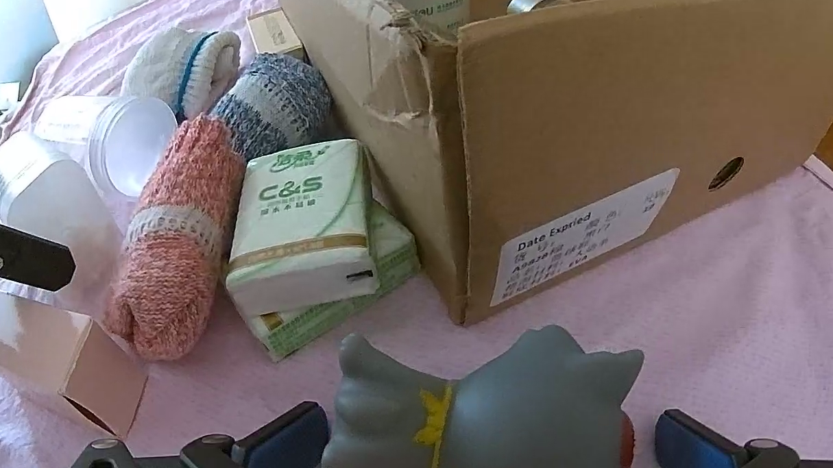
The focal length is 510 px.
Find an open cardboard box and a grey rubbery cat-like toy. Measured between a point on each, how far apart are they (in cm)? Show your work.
Open cardboard box: at (646, 97), depth ≈ 12.7 cm
Grey rubbery cat-like toy: at (489, 433), depth ≈ 11.3 cm
Gap across the image ≈ 9.5 cm
Depth gap = 12.7 − 11.3 = 1.4 cm
Straight-line distance = √(gap across the image² + depth gap²) = √(9.5² + 1.4²) = 9.6 cm
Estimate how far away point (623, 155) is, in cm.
14.0
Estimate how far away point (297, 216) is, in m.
0.151
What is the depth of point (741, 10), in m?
0.119
